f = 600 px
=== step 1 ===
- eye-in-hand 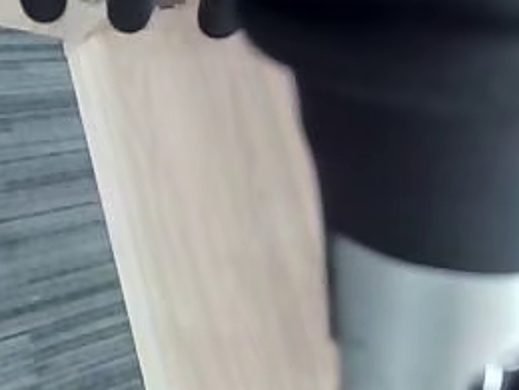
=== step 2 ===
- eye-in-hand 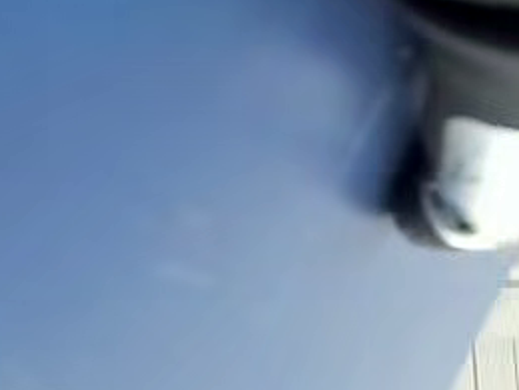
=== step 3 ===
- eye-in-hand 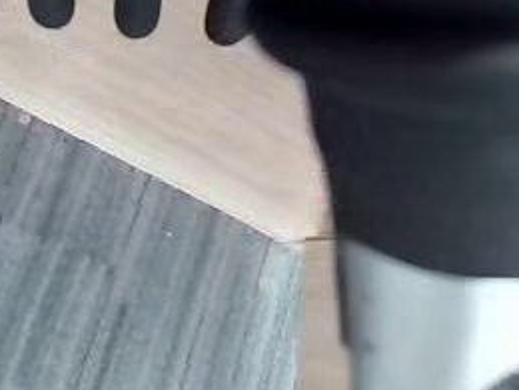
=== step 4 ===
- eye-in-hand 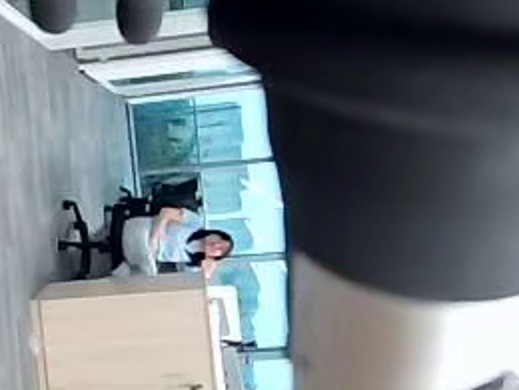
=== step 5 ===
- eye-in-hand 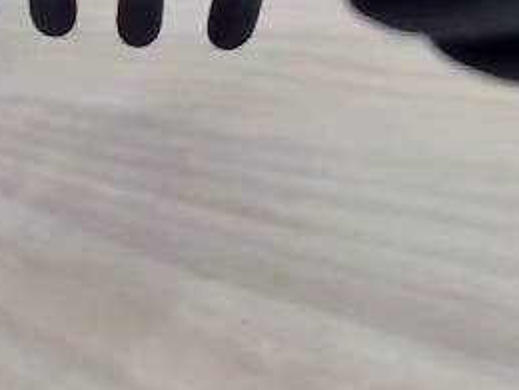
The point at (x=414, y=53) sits 19.5 centimeters from the camera.
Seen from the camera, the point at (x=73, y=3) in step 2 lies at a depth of 6.4 centimeters.
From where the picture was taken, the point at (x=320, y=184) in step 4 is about 6.9 centimeters away.
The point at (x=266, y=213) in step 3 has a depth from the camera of 71.4 centimeters.
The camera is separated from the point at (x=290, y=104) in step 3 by 70.9 centimeters.
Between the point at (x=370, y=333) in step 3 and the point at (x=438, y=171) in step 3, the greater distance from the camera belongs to the point at (x=370, y=333) in step 3.
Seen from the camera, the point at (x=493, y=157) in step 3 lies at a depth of 7.0 centimeters.
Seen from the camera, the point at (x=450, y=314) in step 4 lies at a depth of 7.4 centimeters.
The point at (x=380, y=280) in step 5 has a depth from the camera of 15.1 centimeters.
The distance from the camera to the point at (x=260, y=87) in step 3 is 68.5 centimeters.
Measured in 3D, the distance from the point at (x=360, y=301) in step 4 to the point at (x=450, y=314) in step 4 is 0.9 centimeters.
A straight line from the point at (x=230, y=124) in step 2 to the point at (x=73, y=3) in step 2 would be 3.0 centimeters long.
